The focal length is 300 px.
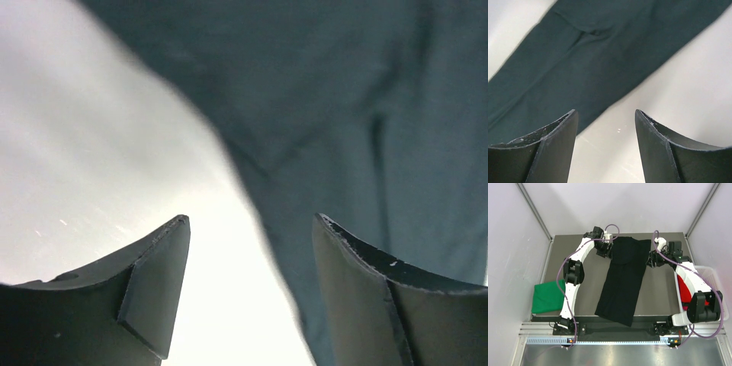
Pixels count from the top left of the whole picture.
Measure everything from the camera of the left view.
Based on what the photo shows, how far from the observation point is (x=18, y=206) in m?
0.159

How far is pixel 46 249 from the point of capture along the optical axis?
17.2cm

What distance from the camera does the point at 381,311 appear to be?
6.8 cm

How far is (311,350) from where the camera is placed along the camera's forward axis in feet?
1.010

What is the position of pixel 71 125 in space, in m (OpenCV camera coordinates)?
(-0.092, -0.030, 0.153)

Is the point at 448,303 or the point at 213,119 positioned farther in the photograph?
the point at 213,119

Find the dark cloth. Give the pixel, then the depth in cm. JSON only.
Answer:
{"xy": [343, 114], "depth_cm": 20.7}

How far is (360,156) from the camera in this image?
22.7 cm

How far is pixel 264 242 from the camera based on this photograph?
0.747 ft

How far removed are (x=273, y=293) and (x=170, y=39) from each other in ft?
0.674

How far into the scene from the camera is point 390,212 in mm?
268

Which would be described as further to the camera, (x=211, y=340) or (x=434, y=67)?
(x=211, y=340)

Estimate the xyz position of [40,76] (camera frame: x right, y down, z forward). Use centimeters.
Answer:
(-9.9, -5.1, 14.1)

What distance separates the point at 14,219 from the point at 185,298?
0.402ft

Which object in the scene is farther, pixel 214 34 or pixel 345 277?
pixel 214 34

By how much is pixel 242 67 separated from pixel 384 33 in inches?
4.04

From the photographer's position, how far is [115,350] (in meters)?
0.073

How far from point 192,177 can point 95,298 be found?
0.130m
